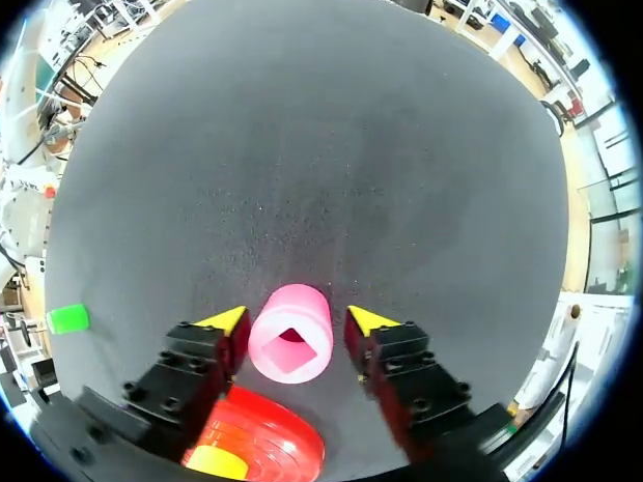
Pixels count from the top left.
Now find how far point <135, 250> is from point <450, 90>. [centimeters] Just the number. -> 30.3
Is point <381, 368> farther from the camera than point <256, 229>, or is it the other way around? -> point <256, 229>
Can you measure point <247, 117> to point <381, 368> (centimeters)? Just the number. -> 16.7
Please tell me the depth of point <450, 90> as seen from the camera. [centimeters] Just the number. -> 13.8
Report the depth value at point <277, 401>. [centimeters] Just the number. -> 12.5
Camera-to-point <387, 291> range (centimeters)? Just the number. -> 13.0
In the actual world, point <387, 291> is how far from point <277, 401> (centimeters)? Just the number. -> 11.0
